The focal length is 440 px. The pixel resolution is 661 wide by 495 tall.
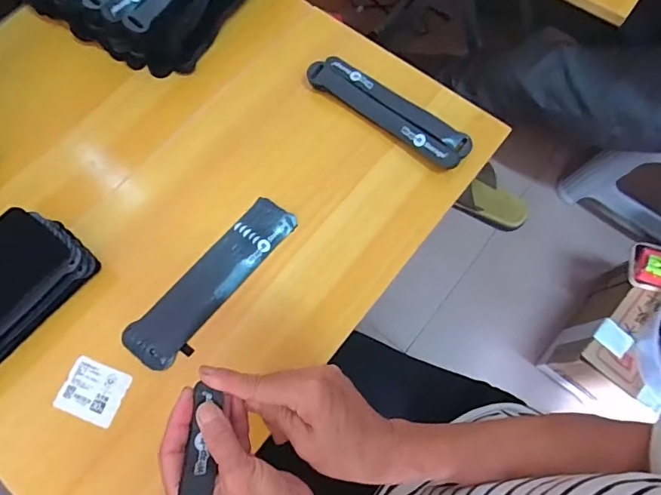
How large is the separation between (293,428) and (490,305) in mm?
720

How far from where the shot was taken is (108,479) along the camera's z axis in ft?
1.277

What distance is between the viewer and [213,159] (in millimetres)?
494

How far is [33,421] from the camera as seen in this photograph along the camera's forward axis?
0.401 m

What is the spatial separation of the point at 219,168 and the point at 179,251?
0.333ft

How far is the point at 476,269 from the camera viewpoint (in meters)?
0.943

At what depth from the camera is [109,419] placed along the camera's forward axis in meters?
0.404

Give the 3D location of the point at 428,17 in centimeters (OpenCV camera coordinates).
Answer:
(25.4, -59.7, 115.1)

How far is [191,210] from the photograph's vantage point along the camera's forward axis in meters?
0.481

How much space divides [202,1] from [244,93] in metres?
0.110

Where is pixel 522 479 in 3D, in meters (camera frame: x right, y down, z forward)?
(0.129, 0.156, 0.298)

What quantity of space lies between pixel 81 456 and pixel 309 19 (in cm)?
53.4

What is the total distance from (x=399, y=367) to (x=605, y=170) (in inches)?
26.39

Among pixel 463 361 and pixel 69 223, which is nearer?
pixel 69 223

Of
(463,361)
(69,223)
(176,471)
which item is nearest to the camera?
(176,471)

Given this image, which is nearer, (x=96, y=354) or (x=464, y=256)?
(x=96, y=354)

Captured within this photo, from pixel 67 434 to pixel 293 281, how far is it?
245 millimetres

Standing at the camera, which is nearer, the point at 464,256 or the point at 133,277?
the point at 133,277

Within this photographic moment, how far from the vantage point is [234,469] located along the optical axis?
279mm

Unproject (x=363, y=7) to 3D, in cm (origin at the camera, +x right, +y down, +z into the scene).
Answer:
(8.7, -63.7, 117.7)

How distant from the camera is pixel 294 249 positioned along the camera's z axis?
1.509 ft

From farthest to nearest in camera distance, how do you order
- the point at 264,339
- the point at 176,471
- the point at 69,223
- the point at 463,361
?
the point at 463,361 > the point at 69,223 > the point at 264,339 > the point at 176,471

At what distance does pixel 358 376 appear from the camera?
0.505m
